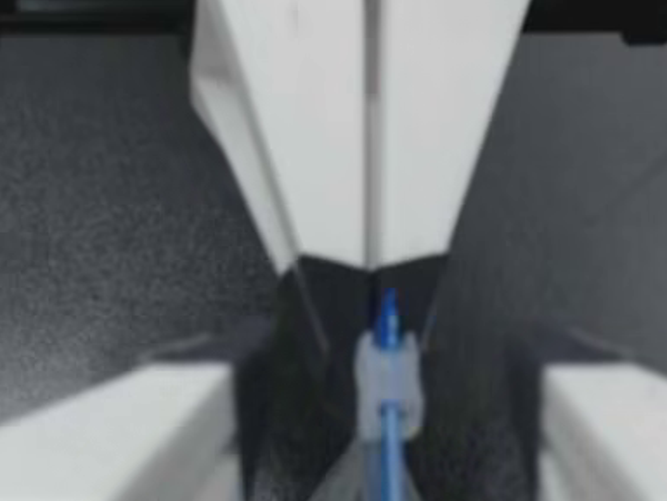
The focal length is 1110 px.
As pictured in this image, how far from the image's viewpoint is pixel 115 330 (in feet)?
1.06

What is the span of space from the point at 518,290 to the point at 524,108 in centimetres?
7.0

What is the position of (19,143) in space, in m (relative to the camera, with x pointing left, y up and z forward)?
(0.098, 0.033, 0.351)

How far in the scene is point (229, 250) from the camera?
13.25 inches

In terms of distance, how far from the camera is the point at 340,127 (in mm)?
154

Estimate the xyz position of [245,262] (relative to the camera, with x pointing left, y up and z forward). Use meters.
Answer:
(0.027, -0.004, 0.335)

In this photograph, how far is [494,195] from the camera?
1.167 ft

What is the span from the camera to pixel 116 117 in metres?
0.36

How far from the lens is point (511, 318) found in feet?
1.09

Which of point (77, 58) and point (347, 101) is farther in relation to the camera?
point (77, 58)

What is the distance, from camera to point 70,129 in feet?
1.16

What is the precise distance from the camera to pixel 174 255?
0.33 metres

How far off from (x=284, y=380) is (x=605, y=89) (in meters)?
0.16

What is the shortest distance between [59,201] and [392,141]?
0.21 metres

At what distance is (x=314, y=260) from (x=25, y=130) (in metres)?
0.22

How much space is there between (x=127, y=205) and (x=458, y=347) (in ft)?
0.36

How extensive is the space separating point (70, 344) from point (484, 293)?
0.12 meters

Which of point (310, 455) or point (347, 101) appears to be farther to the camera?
point (310, 455)

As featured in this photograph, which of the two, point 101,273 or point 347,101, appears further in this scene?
point 101,273

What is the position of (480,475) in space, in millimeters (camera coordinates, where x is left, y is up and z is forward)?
(-42, -64, 309)

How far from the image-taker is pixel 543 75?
38.2cm
